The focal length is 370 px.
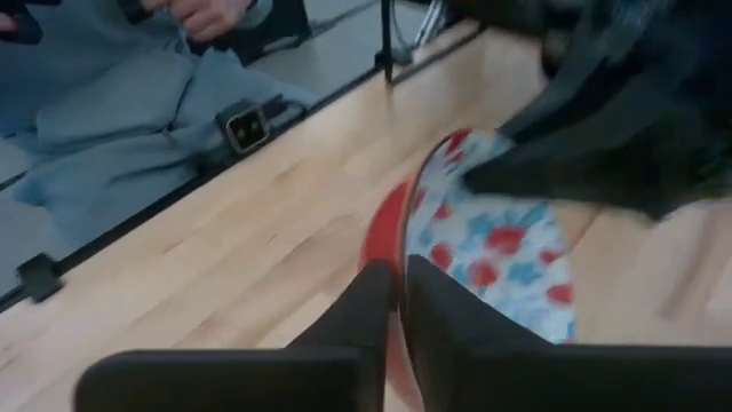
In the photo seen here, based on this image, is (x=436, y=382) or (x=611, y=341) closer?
(x=436, y=382)

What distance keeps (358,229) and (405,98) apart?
218 millimetres

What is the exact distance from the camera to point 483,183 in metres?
0.155

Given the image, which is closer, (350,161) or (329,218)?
(329,218)

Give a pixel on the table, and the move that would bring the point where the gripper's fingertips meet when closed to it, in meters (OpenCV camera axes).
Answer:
[229, 229], offset (-0.143, 0.002, 0.264)

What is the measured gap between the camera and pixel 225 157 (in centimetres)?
43.8

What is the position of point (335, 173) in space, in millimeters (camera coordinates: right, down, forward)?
(-29, -39, 410)

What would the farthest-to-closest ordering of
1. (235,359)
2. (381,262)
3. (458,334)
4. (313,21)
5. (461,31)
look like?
(313,21) > (461,31) > (381,262) > (458,334) > (235,359)

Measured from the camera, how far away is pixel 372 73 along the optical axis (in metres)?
0.538

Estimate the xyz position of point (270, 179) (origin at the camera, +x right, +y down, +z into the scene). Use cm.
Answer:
(-10.2, -3.3, 41.5)

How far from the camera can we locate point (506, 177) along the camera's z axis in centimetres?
15.2

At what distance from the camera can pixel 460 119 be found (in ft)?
1.470

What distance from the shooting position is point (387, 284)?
8.5 centimetres

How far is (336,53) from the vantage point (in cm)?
237.2

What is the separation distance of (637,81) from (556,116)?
2.9cm

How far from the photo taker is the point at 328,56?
2.350 meters
